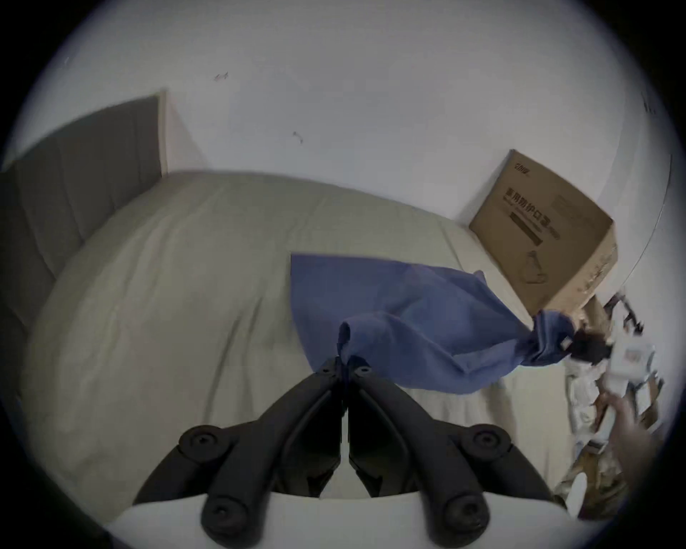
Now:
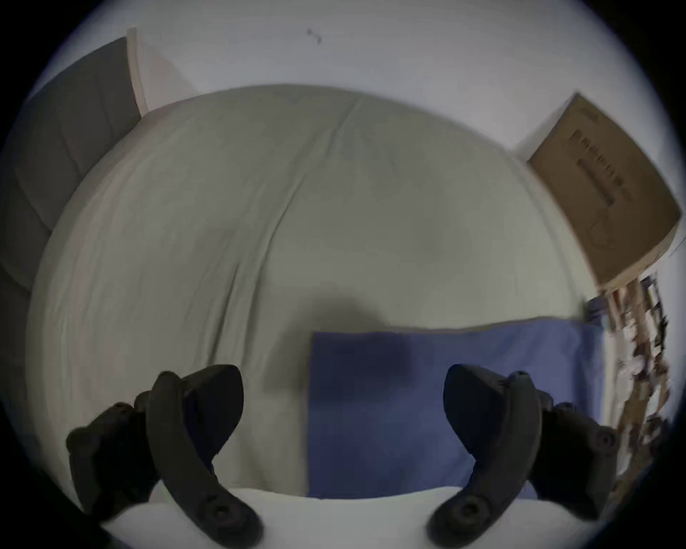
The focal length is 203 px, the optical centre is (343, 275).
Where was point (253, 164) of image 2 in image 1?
[260, 244]
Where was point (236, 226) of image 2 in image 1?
[253, 273]
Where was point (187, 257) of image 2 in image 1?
[230, 283]
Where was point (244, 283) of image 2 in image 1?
[257, 296]
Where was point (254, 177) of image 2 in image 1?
[261, 252]
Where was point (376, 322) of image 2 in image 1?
[309, 314]
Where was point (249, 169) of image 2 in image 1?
[258, 247]
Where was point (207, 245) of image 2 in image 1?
[240, 279]
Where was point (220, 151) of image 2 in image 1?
[241, 232]
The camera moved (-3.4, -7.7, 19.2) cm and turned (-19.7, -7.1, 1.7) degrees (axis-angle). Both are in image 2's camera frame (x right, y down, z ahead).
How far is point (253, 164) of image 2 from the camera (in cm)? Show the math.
Same point in image 1: (260, 244)
Lens distortion: too large to triangulate
Estimated depth ≈ 17.9 cm
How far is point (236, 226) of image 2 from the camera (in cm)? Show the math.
Same point in image 1: (253, 273)
Lens distortion: too large to triangulate
Estimated depth ≈ 14.3 cm
